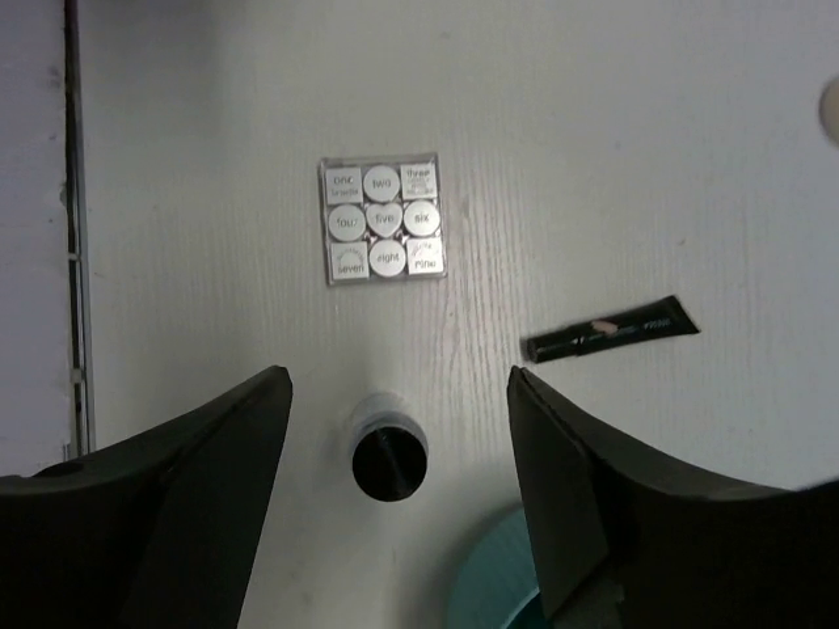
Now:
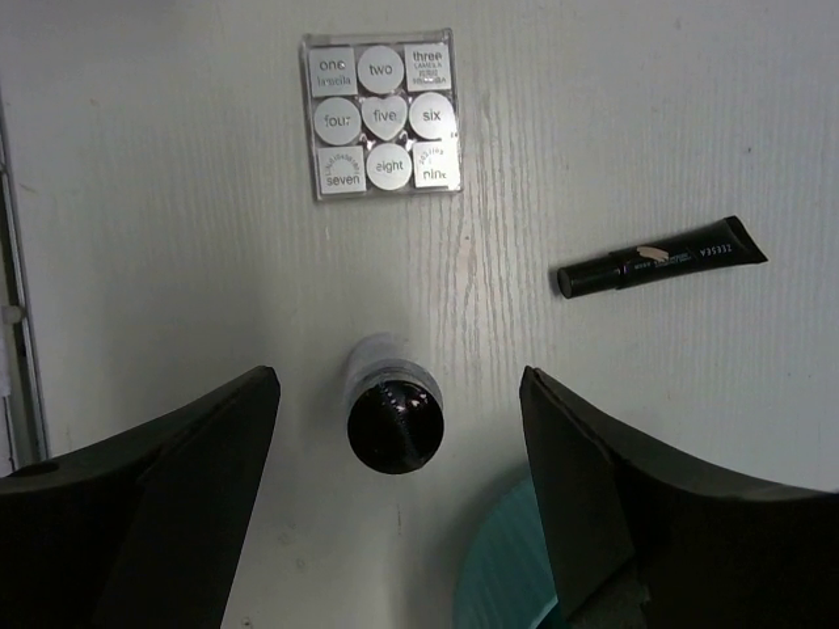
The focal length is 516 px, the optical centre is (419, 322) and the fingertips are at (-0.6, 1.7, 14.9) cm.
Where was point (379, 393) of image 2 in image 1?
[377, 436]
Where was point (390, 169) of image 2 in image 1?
[388, 260]
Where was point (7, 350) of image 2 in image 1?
[70, 405]
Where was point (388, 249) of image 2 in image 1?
[386, 323]
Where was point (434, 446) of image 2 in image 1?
[420, 477]
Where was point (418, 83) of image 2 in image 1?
[411, 193]
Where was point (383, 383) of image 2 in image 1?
[380, 428]
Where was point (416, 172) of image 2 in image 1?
[409, 262]
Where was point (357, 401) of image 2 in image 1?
[359, 444]
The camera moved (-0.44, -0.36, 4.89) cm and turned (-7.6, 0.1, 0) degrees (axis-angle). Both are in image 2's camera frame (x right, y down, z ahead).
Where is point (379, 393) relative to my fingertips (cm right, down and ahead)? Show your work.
Same point in image 1: (377, 436)
Lens distortion: small
Corrected for the turn = (377, 436) rotated by (7.6, -0.1, 0) degrees = (377, 366)
Disparity in y = 366 − 393 = -27 px
Pixels from centre = 366 − 322 = 44 px
Depth = (focal length × move down − pixels from centre × move ahead) / disparity = (516 × (-0.36) − 44 × 4.89) / (-27) = (-185.76 − 215.16) / (-27) = -400.92 / (-27) = 14.8 cm
Right of the camera = (x − centre x) × depth / focal length = (379 − 419) × 14.8 / 516 = -1.1 cm
Down from the camera = (y − centre y) × depth / focal length = (393 − 322) × 14.8 / 516 = 2.0 cm
Offset = (right, down, depth) − fingertips = (-1.1, 2.0, 14.8) − (-0.6, 1.7, 14.9) = (-0.5, 0.3, -0.1) cm
Between the fingers? yes
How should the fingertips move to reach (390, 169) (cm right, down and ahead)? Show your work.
Same point in image 1: (388, 260)
Lens distortion: small
Corrected for the turn = (388, 260) rotated by (7.6, -0.1, 0) degrees = (386, 189)
Disparity in y = 189 − 169 = 20 px
Pixels from centre = 189 − 322 = -133 px
Depth = (focal length × move down − pixels from centre × move ahead) / disparity = (516 × (-0.36) − (-133) × 4.89) / 20 = (-185.76 − (-650.37)) / 20 = 464.61 / 20 = 23.2 cm
Right of the camera = (x − centre x) × depth / focal length = (390 − 419) × 23.2 / 516 = -1.3 cm
Down from the camera = (y − centre y) × depth / focal length = (169 − 322) × 23.2 / 516 = -6.9 cm
Offset = (right, down, depth) − fingertips = (-1.3, -6.9, 23.2) − (-0.6, 1.7, 14.9) = (-0.7, -8.6, 8.3) cm
Between the fingers? no
